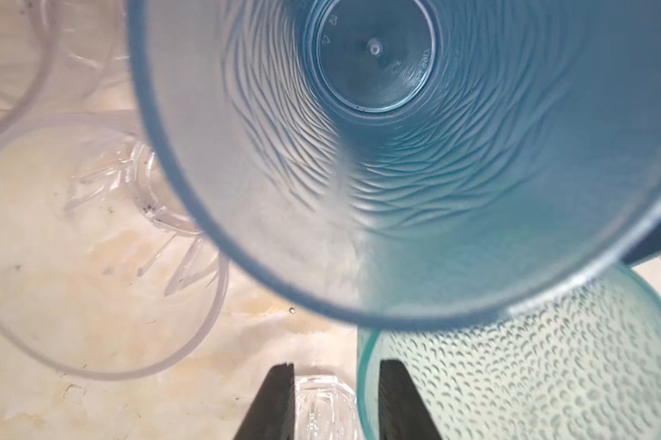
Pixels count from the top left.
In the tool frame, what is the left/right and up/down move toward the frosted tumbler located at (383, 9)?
right by 25 mm, up by 65 mm

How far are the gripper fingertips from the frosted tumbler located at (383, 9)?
149 mm

